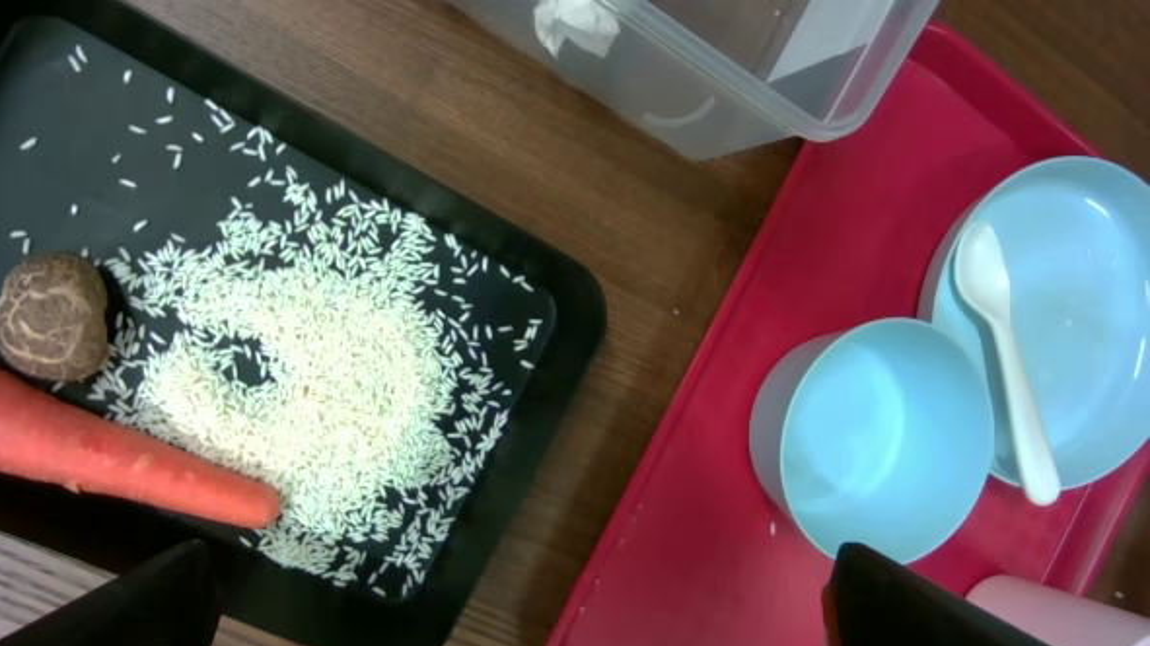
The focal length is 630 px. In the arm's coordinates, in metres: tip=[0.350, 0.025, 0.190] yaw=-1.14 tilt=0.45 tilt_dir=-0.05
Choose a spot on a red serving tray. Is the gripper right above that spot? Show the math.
Red serving tray: pixel (689, 623)
Going straight down, the gripper lands at: (429, 400)
Error right in the picture ~ 0.135 m
Error up in the picture ~ -0.121 m
Picture right, in the arm's axes = (cos(yaw), sin(yaw)) = (cos(-1.14), sin(-1.14)) = (0.418, -0.909)
Picture up, in the arm's axes = (-sin(yaw), cos(yaw)) = (0.909, 0.418)
Move = error right * picture right + error up * picture up = 0.135 * (0.418, -0.909) + (-0.121) * (0.909, 0.418) = (-0.054, -0.173) m
Target = tip + move = (0.350, 0.025) + (-0.054, -0.173) = (0.296, -0.148) m
Distance to move = sqrt((-0.054)**2 + (-0.173)**2) = 0.181 m
Lined up (within 0.02 m)? 0.181 >= 0.02, so no
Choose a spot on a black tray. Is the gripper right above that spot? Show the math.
Black tray: pixel (382, 633)
Going straight down, the gripper lands at: (429, 400)
Error right in the picture ~ -0.022 m
Error up in the picture ~ -0.105 m
Picture right, in the arm's axes = (cos(yaw), sin(yaw)) = (cos(-1.14), sin(-1.14)) = (0.418, -0.909)
Picture up, in the arm's axes = (-sin(yaw), cos(yaw)) = (0.909, 0.418)
Move = error right * picture right + error up * picture up = -0.022 * (0.418, -0.909) + (-0.105) * (0.909, 0.418) = (-0.105, -0.024) m
Target = tip + move = (0.350, 0.025) + (-0.105, -0.024) = (0.245, 0.001) m
Distance to move = sqrt((-0.105)**2 + (-0.024)**2) = 0.108 m
Lined up (within 0.02 m)? 0.108 >= 0.02, so no
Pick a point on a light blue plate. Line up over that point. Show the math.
Light blue plate: pixel (1065, 211)
Going straight down, the gripper lands at: (429, 400)
Error right in the picture ~ 0.362 m
Error up in the picture ~ 0.103 m
Picture right, in the arm's axes = (cos(yaw), sin(yaw)) = (cos(-1.14), sin(-1.14)) = (0.418, -0.909)
Picture up, in the arm's axes = (-sin(yaw), cos(yaw)) = (0.909, 0.418)
Move = error right * picture right + error up * picture up = 0.362 * (0.418, -0.909) + 0.103 * (0.909, 0.418) = (0.245, -0.286) m
Target = tip + move = (0.350, 0.025) + (0.245, -0.286) = (0.595, -0.261) m
Distance to move = sqrt(0.245**2 + (-0.286)**2) = 0.377 m
Already lined up (within 0.02 m)? 0.377 >= 0.02, so no
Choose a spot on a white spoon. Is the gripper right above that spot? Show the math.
White spoon: pixel (983, 283)
Going straight down, the gripper lands at: (429, 400)
Error right in the picture ~ 0.294 m
Error up in the picture ~ 0.060 m
Picture right, in the arm's axes = (cos(yaw), sin(yaw)) = (cos(-1.14), sin(-1.14)) = (0.418, -0.909)
Picture up, in the arm's axes = (-sin(yaw), cos(yaw)) = (0.909, 0.418)
Move = error right * picture right + error up * picture up = 0.294 * (0.418, -0.909) + 0.060 * (0.909, 0.418) = (0.177, -0.242) m
Target = tip + move = (0.350, 0.025) + (0.177, -0.242) = (0.527, -0.217) m
Distance to move = sqrt(0.177**2 + (-0.242)**2) = 0.300 m
Lined up (within 0.02 m)? 0.300 >= 0.02, so no
